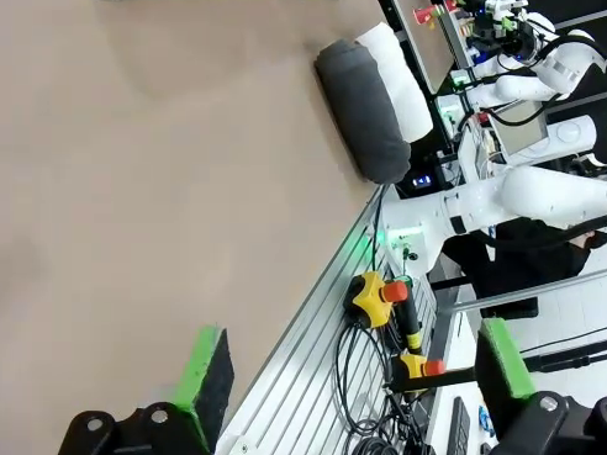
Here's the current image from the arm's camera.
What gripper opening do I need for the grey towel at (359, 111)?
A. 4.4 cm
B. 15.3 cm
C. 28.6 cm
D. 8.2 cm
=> D. 8.2 cm
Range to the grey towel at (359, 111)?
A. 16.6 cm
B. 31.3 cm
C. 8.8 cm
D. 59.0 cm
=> D. 59.0 cm
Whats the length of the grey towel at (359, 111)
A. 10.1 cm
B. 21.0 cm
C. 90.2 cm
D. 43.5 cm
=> B. 21.0 cm
